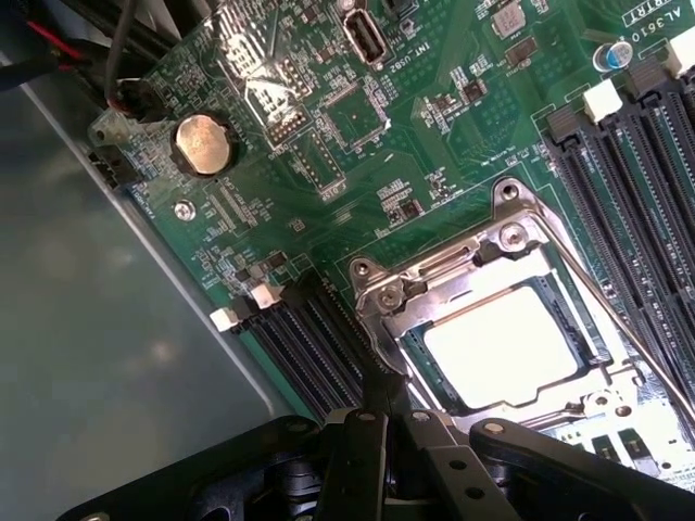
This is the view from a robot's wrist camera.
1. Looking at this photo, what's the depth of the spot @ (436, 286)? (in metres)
0.145 meters
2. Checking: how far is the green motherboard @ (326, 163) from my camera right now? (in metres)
0.143 meters
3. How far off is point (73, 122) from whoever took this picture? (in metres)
0.153 meters
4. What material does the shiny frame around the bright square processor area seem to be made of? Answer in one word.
Metal
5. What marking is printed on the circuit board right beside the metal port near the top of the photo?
White lettering that reads "USB1" is printed beside the port.
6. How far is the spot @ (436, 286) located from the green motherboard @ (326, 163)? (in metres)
0.055 meters
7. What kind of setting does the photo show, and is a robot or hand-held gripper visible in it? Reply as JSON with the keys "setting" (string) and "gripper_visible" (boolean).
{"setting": "inside of a computer case", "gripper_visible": true}
